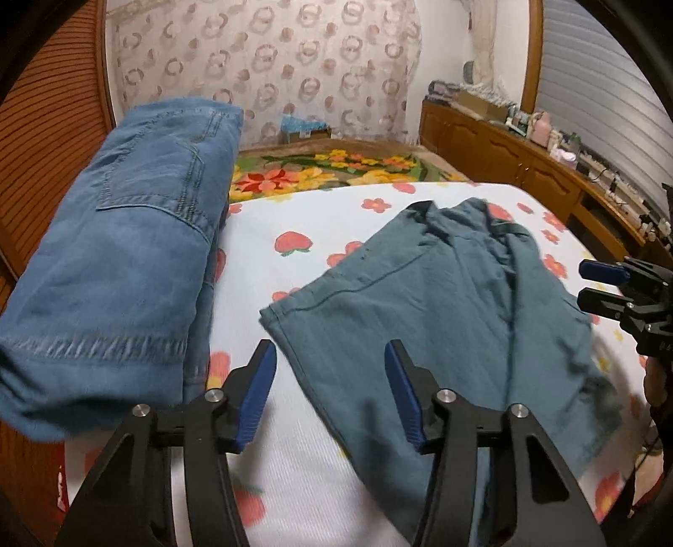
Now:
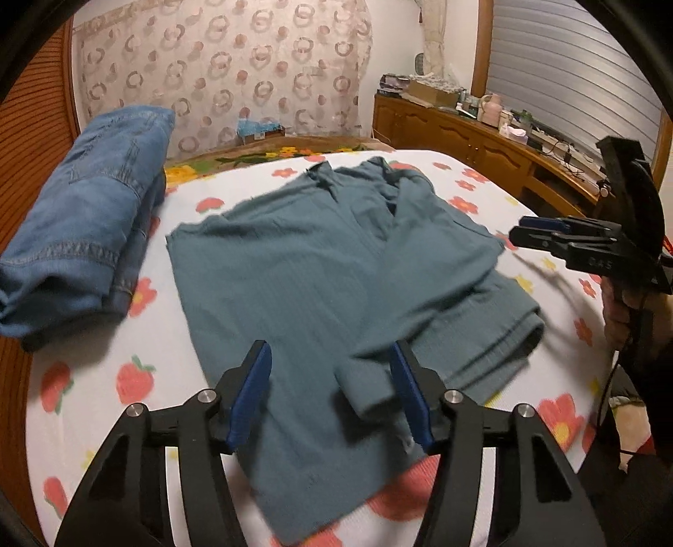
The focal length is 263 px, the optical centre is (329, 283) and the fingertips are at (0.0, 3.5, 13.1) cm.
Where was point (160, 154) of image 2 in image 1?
[229, 170]
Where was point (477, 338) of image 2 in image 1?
[579, 439]
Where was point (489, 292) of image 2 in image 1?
[591, 392]
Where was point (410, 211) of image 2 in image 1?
[531, 287]
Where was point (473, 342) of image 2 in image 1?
[576, 443]
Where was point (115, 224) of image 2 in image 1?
[181, 295]
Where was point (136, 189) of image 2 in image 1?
[205, 231]
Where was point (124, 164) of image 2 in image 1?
[185, 191]
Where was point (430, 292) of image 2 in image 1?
[557, 399]
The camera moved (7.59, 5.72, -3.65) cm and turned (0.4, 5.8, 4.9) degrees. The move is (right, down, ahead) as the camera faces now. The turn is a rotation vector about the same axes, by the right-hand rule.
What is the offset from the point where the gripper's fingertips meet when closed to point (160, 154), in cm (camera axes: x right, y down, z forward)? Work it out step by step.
Same point in image 1: (229, 170)
Lens distortion: too large to triangulate
Estimated depth ~ 20.6 cm
Right of the camera ~ -17.6 cm
Down from the camera ~ -13.4 cm
Offset = (right, down, depth) - fingertips = (-17.6, -13.4, 20.6) - (0.0, 3.5, 13.1) = (-17.6, -16.9, 7.5) cm
Would closing now pinch that exact spot? no
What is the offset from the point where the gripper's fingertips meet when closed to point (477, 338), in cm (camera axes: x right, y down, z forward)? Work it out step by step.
Same point in image 1: (579, 439)
Lens distortion: too large to triangulate
Estimated depth ~ 13.7 cm
Right of the camera ~ 8.9 cm
Down from the camera ~ 3.3 cm
Offset = (right, down, depth) - fingertips = (8.9, 3.3, 13.7) - (0.0, 3.5, 13.1) = (8.9, -0.2, 0.6) cm
Would closing now pinch that exact spot? no
